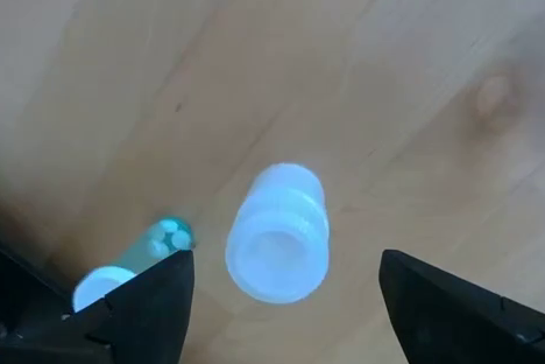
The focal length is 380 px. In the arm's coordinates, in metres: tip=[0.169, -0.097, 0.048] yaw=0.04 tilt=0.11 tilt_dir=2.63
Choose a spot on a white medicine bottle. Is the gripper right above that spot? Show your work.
White medicine bottle: at (275, 235)
Going straight down, the gripper lands at: (285, 264)
Offset right in the image ≈ -0.003 m
Offset up in the image ≈ 0.009 m
Image right, in the arm's axes = (cos(yaw), sin(yaw)) = (cos(0.04), sin(0.04)) = (0.999, 0.040)
Image up, in the arm's axes = (-sin(yaw), cos(yaw)) = (-0.040, 0.999)
Move = offset right · image right + offset up · image up = -0.003 · (0.999, 0.040) + 0.009 · (-0.040, 0.999) = (-0.003, 0.009) m
New position = tip + move = (0.169, -0.097) + (-0.003, 0.009) = (0.166, -0.088) m
Distance to move = √((-0.003)² + 0.009²) = 0.009 m
Lined up (within 0.02 m)? 0.009 < 0.02, so yes
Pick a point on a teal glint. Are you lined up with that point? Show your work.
Teal glint: at (165, 237)
Going straight down, the gripper lands at: (285, 264)
Offset right in the image ≈ -0.055 m
Offset up in the image ≈ -0.014 m (measured in the arm's xy plane; from this camera angle, the point appears above the landing spot)
Image right, in the arm's axes = (cos(yaw), sin(yaw)) = (cos(0.04), sin(0.04)) = (0.999, 0.040)
Image up, in the arm's axes = (-sin(yaw), cos(yaw)) = (-0.040, 0.999)
Move = offset right · image right + offset up · image up = -0.055 · (0.999, 0.040) + (-0.014) · (-0.040, 0.999) = (-0.054, -0.016) m
New position = tip + move = (0.169, -0.097) + (-0.054, -0.016) = (0.115, -0.113) m
Distance to move = √((-0.054)² + (-0.016)²) = 0.056 m
Lined up (within 0.02 m)? 0.056 ≥ 0.02, so no
